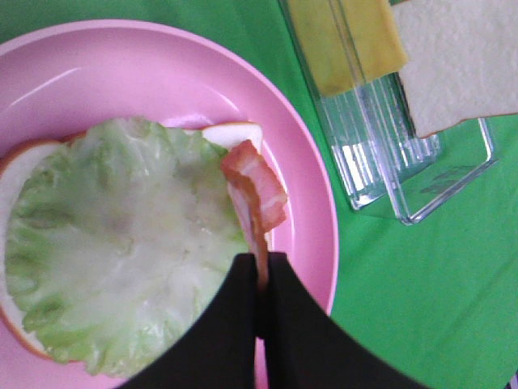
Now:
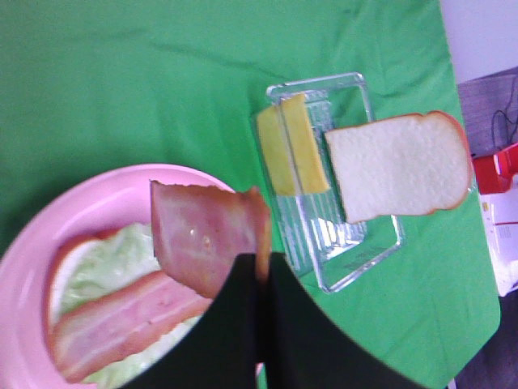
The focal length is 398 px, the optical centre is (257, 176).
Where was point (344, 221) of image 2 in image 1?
[411, 135]
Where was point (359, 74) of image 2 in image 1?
out of view
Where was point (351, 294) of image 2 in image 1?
[426, 230]
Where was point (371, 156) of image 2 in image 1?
[450, 34]
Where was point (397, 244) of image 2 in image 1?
[488, 160]
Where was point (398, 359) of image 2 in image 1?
[486, 310]
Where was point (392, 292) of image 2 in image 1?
[474, 228]
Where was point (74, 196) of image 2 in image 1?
[4, 68]
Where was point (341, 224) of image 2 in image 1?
[408, 139]
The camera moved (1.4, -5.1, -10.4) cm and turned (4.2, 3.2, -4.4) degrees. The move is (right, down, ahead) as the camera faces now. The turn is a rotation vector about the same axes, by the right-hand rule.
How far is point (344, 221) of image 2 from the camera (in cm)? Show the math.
Same point in image 1: (411, 135)
Lens distortion: small
With the camera's turn undone = (411, 135) rotated by (-4.2, -3.2, 4.4) degrees = (387, 176)
Shift in y = 176 - 221 = -45 px
Pixels from centre = 176 - 176 = 0 px
Depth = (focal length * move down - pixels from centre * move ahead) / shift = (398 * (-5.1) - 0 * (-10.4)) / (-45) = (-2029.8 - 0) / (-45) = -2029.8 / (-45) = 45.1 cm
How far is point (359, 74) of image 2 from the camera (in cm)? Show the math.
Same point in image 1: out of view, so can't triangulate
Depth by eye ≈ 45.6 cm
